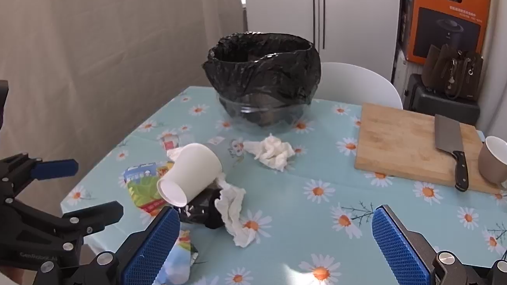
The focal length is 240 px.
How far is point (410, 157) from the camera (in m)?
0.44
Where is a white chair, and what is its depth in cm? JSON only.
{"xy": [359, 82], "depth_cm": 69.2}
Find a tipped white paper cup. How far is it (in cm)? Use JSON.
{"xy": [191, 173], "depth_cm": 33.3}
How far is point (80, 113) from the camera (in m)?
0.59
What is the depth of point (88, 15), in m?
0.52
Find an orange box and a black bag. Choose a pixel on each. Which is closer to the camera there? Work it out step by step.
Orange box: at (448, 16), depth ≈ 80.9 cm
Black bag: at (264, 78), depth ≈ 43.2 cm
Depths: 43.2 < 80.9
Answer: black bag
